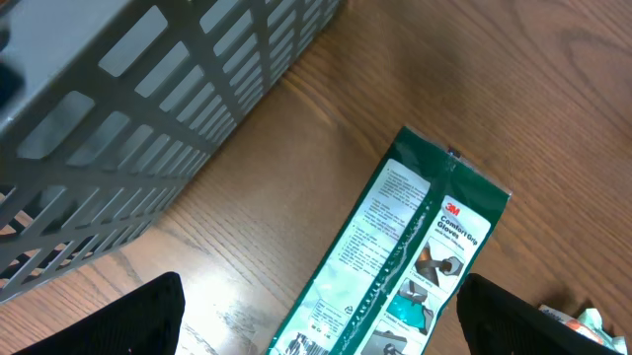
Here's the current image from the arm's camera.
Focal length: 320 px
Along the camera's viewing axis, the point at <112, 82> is 0.11 m out.
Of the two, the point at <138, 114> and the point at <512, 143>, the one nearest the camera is the point at <138, 114>.
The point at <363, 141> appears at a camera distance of 0.35 m.
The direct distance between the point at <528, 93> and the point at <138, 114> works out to 0.40 m.
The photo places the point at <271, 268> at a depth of 0.33 m.
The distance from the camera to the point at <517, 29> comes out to 0.37 m.
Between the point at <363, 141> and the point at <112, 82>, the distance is 0.27 m.
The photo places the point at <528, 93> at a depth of 0.36 m.
